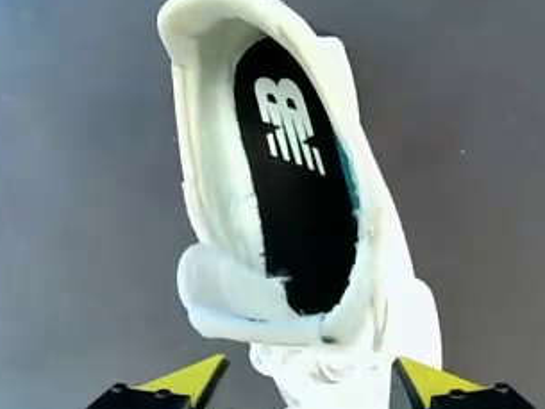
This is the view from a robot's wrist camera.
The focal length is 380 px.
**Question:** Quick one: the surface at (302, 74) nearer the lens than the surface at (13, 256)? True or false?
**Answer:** True.

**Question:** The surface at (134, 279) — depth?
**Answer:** 27.8 centimeters.

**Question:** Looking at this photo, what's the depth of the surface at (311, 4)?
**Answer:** 23.3 centimeters.

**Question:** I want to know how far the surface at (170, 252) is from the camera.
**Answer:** 26.8 centimeters.

